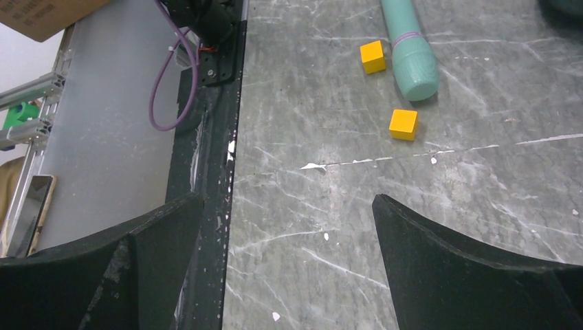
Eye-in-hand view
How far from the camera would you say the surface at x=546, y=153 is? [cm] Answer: I'd estimate 27.7 centimetres.
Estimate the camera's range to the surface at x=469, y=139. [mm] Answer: Looks like 308 millimetres.
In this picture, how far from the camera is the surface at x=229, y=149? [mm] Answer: Somewhere near 434 millimetres.
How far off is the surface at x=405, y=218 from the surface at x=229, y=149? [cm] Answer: Approximately 35.6 centimetres.
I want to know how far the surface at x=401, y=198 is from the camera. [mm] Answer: Somewhere near 319 millimetres.
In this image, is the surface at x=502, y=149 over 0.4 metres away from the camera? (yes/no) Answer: no
